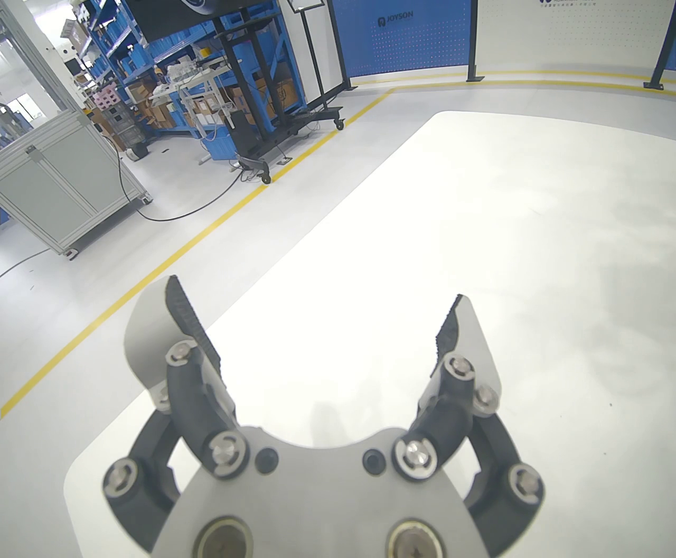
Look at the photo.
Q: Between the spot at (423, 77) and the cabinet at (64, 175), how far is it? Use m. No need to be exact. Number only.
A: 3.6
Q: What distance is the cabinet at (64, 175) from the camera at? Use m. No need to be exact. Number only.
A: 2.0
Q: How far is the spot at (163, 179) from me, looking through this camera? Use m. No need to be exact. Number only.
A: 2.9
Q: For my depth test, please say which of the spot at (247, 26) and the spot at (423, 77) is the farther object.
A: spot at (423, 77)
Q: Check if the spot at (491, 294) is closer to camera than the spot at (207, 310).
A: yes
